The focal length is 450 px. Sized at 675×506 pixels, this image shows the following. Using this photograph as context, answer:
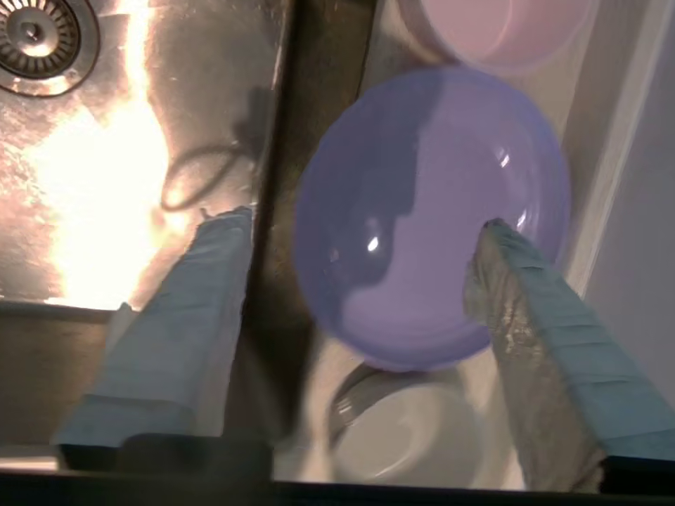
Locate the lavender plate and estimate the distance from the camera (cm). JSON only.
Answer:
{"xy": [432, 210], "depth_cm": 33.2}

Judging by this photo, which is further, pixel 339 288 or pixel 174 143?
pixel 174 143

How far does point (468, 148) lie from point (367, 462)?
0.252m

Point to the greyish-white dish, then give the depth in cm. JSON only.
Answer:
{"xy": [403, 436], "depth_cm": 37.5}

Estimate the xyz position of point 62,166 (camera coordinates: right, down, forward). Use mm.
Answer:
(-288, -91, 464)

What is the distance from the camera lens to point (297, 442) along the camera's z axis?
1.138 feet

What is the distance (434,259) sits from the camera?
33.9cm

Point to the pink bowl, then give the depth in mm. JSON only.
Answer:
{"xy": [495, 27], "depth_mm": 316}

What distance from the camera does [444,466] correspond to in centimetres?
36.2

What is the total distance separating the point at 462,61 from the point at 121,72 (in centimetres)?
35.2

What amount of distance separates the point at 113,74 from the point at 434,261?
376mm

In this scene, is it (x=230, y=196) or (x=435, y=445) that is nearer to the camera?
(x=435, y=445)

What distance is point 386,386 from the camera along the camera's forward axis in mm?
341

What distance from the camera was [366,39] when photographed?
296 mm

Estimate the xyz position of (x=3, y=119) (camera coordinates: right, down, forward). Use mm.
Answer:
(-332, -133, 438)

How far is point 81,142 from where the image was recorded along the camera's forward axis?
464 millimetres

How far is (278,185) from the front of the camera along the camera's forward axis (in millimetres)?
464

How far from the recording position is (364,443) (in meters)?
0.356

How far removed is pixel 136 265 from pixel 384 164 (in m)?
0.335
